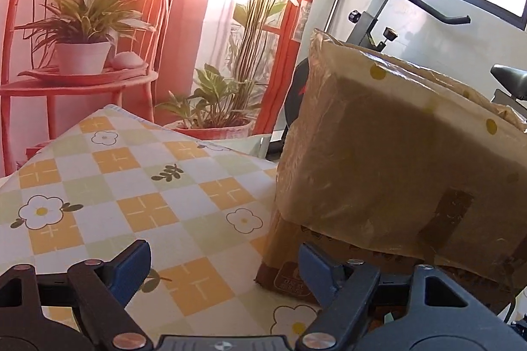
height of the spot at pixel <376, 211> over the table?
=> 132 millimetres
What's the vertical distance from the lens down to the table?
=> 256 millimetres
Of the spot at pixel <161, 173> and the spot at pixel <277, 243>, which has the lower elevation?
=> The spot at pixel <161, 173>
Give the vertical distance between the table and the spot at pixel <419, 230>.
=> 130 millimetres
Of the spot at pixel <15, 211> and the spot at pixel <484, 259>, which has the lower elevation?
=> The spot at pixel <15, 211>
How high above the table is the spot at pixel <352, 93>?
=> 207 millimetres
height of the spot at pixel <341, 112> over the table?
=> 193 millimetres
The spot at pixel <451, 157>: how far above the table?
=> 193 millimetres
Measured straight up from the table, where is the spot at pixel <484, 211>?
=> 165 millimetres
